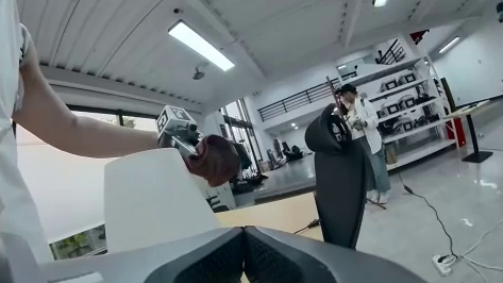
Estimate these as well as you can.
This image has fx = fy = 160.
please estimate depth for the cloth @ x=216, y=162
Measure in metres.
Approximately 0.299 m.

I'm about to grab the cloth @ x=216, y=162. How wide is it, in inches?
Approximately 3.7 in.

